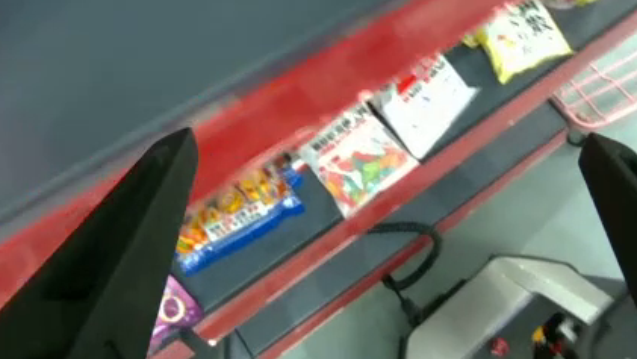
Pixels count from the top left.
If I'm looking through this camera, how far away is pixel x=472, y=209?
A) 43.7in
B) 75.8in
A
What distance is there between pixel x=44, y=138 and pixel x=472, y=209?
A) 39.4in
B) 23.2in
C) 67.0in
A
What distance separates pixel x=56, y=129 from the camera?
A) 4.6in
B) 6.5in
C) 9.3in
C
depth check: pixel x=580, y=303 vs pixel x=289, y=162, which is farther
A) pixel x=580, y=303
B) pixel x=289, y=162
A
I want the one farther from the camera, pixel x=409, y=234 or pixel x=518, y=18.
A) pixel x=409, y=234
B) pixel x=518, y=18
A
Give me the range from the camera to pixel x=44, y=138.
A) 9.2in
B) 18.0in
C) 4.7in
A
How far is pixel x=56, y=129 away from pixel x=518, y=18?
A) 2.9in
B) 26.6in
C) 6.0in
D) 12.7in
B
